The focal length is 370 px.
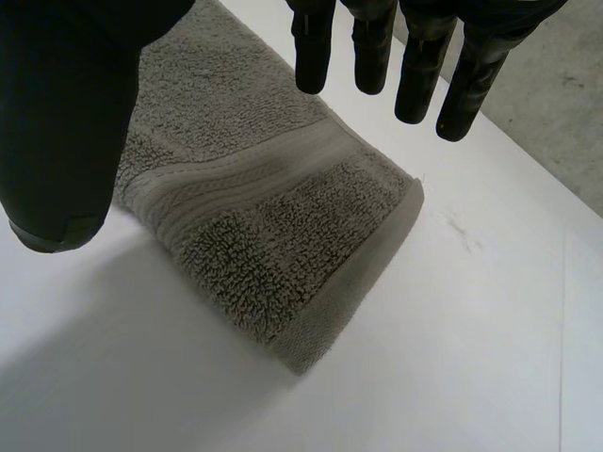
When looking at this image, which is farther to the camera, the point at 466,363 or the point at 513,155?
the point at 513,155

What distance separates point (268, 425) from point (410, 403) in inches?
2.91

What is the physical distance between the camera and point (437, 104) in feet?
1.631

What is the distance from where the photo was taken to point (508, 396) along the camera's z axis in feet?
0.683

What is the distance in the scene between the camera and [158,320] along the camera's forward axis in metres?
0.141

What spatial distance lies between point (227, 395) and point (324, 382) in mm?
43

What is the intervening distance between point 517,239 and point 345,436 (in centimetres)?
28.6

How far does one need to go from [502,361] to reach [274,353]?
0.512ft

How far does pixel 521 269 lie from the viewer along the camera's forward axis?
0.313 metres

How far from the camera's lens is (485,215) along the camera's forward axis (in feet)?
1.140

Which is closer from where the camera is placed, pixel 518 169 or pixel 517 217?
pixel 517 217

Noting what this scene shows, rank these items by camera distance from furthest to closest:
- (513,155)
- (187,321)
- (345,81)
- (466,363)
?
(513,155)
(345,81)
(466,363)
(187,321)

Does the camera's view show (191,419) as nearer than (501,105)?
Yes

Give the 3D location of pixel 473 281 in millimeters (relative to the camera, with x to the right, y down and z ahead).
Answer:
(126, 42, 265)

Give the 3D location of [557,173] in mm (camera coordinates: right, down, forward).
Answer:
(411, -78, 583)

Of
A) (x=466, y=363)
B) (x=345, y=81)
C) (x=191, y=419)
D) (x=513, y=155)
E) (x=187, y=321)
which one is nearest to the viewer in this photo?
(x=191, y=419)

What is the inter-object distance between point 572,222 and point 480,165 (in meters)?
0.167

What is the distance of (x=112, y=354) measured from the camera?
12.6cm

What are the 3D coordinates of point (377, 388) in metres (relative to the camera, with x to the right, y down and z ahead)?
(0.036, 0.076, 0.169)

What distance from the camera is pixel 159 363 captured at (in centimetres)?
13.1

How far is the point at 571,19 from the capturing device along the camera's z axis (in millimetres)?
503

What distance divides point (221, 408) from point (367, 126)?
0.894 ft

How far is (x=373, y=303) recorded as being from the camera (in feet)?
0.662
